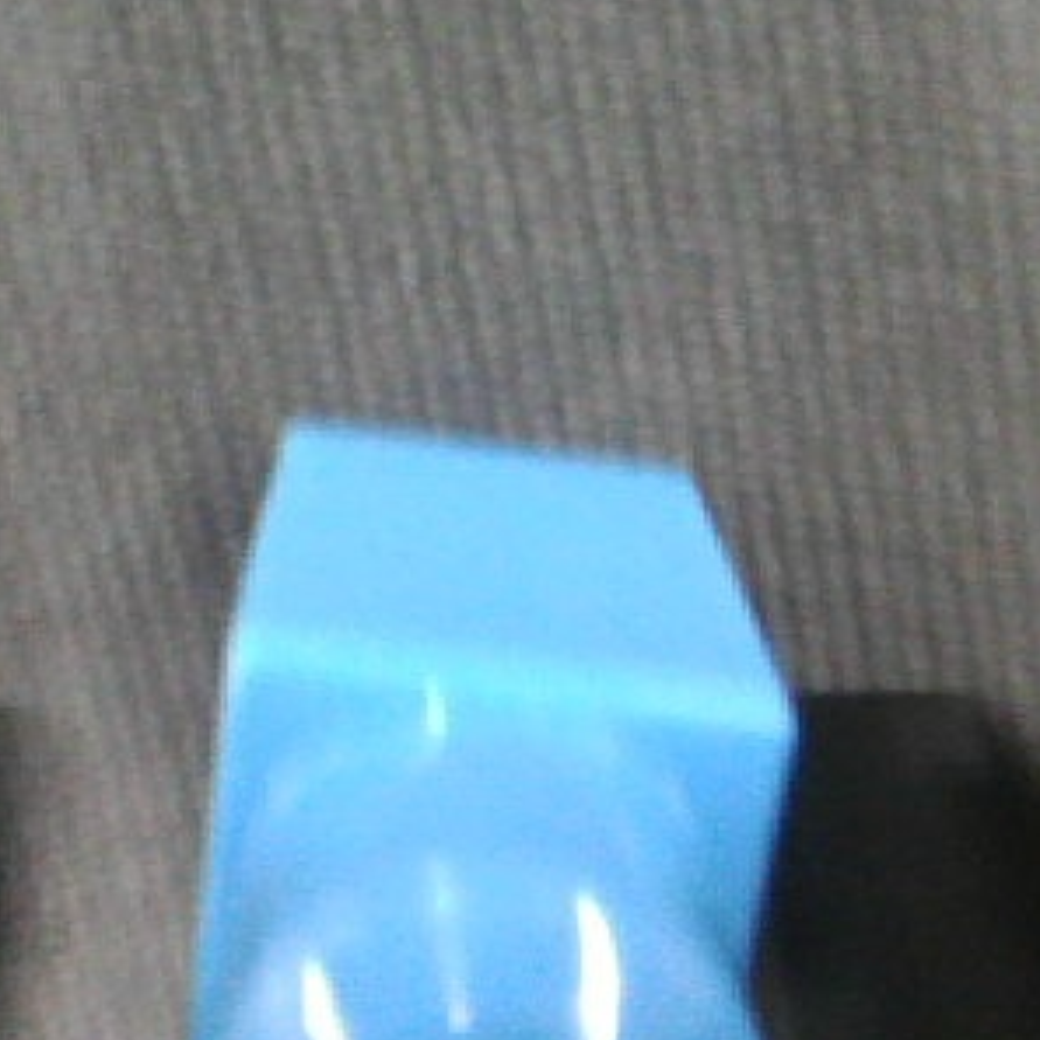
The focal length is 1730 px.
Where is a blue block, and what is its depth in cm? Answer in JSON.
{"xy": [509, 730], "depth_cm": 9.0}
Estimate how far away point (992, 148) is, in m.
0.130
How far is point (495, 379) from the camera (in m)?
0.138
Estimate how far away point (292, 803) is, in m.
0.090
